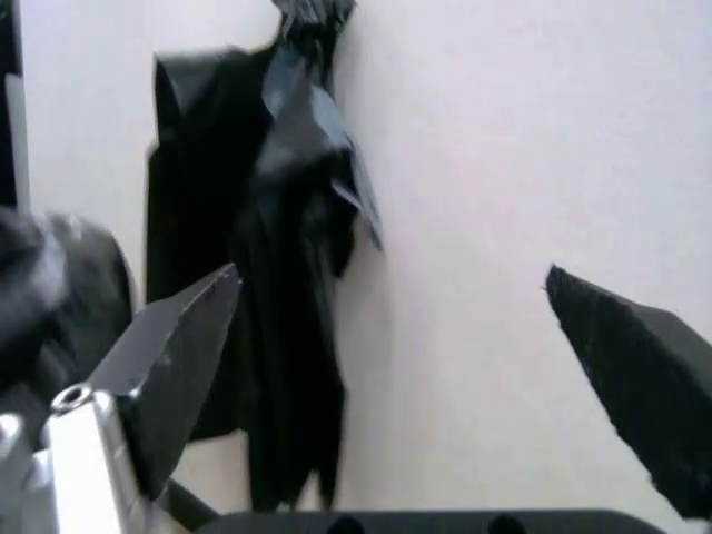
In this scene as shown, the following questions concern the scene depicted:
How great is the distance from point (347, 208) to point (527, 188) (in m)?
0.166

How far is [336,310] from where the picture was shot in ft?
1.406

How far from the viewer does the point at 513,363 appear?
349mm

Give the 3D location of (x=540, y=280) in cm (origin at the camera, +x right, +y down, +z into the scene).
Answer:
(17.5, 0.8, 33.1)

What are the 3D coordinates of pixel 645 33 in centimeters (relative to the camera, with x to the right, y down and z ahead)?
(23.3, -13.9, 28.0)

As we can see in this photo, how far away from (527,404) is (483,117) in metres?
0.211

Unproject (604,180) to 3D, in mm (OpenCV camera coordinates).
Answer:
(216, -56, 302)

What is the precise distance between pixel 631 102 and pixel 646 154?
0.034 m

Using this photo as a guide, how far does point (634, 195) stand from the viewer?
0.966 feet

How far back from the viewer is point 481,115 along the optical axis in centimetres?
33.8

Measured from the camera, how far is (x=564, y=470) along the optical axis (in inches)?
13.37

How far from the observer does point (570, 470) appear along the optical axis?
337mm

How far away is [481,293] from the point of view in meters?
0.355

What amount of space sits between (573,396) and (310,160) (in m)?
0.286

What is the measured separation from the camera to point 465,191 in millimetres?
351

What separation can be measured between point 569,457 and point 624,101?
0.791 ft

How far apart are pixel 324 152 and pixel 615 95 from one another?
9.54 inches

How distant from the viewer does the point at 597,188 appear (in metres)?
0.305
